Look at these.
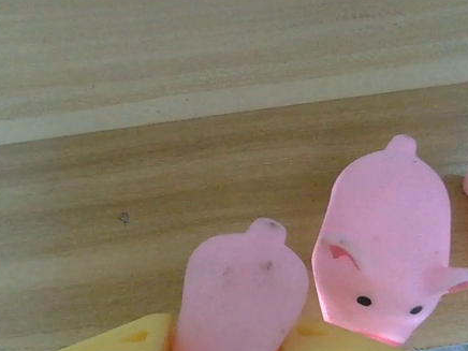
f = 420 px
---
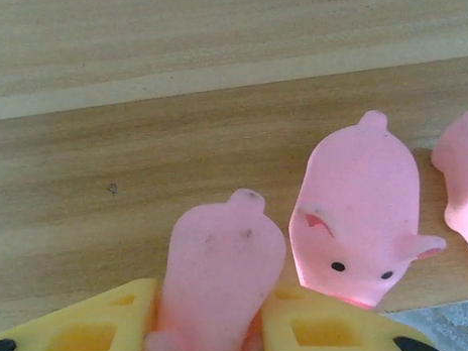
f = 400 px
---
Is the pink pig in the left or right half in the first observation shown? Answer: Right.
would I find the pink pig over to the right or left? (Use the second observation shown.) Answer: Right.
